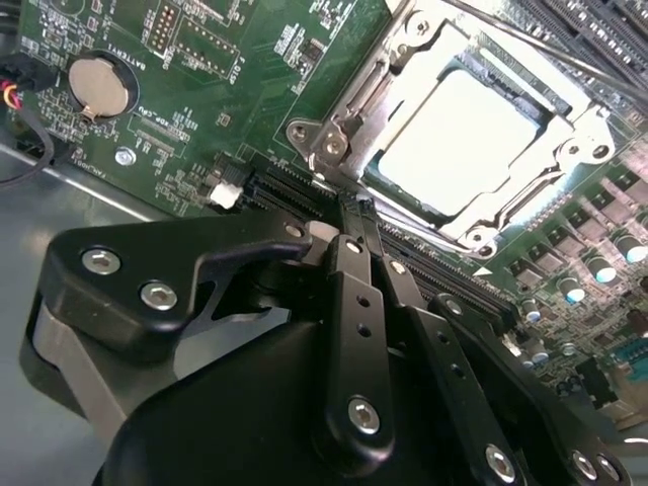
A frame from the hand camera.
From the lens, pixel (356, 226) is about 138mm away.
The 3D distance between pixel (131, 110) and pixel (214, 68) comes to 36mm.
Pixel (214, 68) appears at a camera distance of 135mm.
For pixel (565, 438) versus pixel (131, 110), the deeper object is pixel (131, 110).
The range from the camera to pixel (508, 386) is 96mm.
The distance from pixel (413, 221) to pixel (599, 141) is 71mm.
